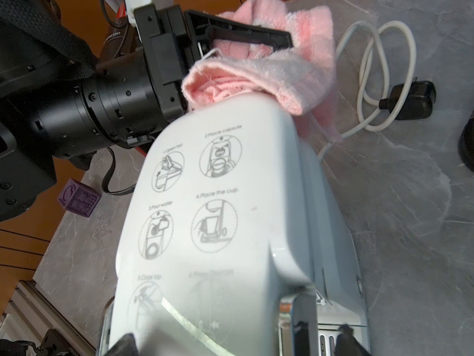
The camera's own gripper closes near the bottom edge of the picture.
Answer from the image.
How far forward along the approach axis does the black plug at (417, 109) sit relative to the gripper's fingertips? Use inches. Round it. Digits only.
10
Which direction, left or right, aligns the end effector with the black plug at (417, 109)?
right
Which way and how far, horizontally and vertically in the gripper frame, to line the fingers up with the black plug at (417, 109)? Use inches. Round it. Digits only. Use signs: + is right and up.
(9, 2)
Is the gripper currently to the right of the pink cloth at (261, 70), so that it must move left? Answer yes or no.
No.
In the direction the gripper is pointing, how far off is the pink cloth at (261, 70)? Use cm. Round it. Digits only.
9
